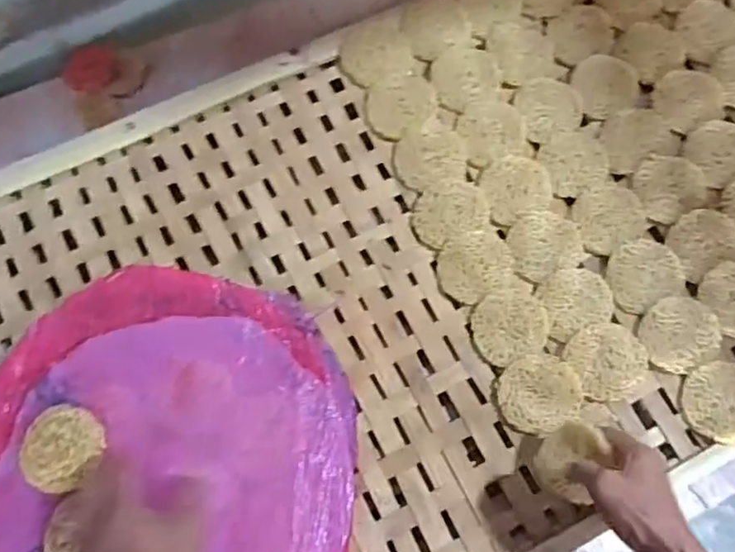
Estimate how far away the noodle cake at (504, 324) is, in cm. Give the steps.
Edges: (469, 328), (549, 328)
Real size: about 8.3 cm
Apparent size = 549 - 469 = 80 px
Focal length: about 640 px
Distance from the camera = focal length * real size / apparent size = 640 * 8.3 / 80 = 66.4 cm
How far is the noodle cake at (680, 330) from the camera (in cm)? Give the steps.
Edges: (646, 354), (717, 318)
Real size: about 8.1 cm
Apparent size = sqrt((717 - 646)^2 + (354 - 318)^2) = 80 px
Distance from the camera = focal length * real size / apparent size = 640 * 8.1 / 80 = 64.8 cm
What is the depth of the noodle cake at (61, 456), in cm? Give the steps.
Edges: (88, 410), (28, 485)
Real size: about 9.0 cm
Apparent size = sqrt((88 - 28)^2 + (485 - 410)^2) = 96 px
Distance from the camera = focal length * real size / apparent size = 640 * 9.0 / 96 = 60.0 cm
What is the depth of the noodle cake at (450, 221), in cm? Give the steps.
Edges: (413, 229), (483, 197)
Real size: about 8.4 cm
Apparent size = sqrt((483 - 413)^2 + (229 - 197)^2) = 77 px
Distance from the camera = focal length * real size / apparent size = 640 * 8.4 / 77 = 69.8 cm
